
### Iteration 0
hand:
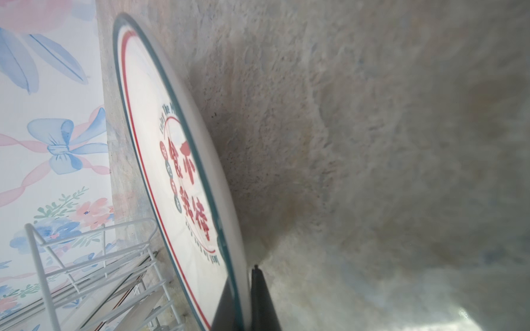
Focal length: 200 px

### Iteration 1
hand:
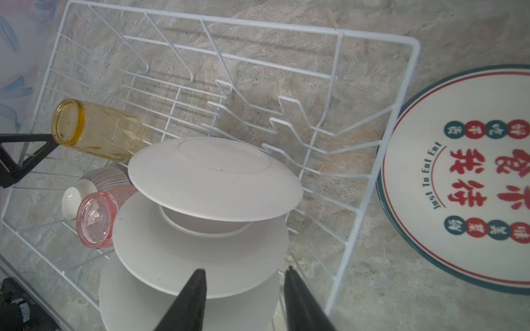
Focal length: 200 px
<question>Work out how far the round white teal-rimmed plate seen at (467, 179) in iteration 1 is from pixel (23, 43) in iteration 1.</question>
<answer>It's about 948 mm.</answer>
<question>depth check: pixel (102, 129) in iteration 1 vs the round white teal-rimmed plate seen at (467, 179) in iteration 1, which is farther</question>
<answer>Pixel (102, 129) in iteration 1 is the farther one.</answer>
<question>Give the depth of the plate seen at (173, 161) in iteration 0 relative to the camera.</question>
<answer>Maybe 143 mm.</answer>
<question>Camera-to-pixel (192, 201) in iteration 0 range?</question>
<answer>Roughly 136 mm.</answer>
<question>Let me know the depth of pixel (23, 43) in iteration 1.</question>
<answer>Maybe 471 mm.</answer>
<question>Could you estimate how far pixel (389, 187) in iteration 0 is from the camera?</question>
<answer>Roughly 74 mm from the viewpoint.</answer>
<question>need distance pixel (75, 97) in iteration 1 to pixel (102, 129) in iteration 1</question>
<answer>Around 257 mm.</answer>
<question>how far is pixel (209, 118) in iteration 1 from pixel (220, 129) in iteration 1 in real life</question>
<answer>Estimated: 27 mm.</answer>
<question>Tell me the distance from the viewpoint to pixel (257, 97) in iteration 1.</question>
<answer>308 mm from the camera.</answer>
